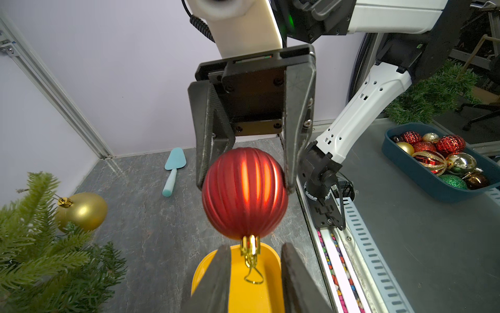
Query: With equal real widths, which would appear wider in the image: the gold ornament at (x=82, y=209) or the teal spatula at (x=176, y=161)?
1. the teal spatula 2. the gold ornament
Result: 2
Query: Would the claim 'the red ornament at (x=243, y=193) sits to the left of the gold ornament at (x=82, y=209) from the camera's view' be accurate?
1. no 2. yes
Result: 1
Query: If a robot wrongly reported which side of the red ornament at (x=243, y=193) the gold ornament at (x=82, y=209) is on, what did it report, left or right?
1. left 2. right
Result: 2
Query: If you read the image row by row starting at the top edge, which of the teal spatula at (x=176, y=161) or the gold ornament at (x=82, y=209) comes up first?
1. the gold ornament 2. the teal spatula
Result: 2
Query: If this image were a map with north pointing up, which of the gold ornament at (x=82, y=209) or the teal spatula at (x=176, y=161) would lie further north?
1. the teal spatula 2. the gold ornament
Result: 1
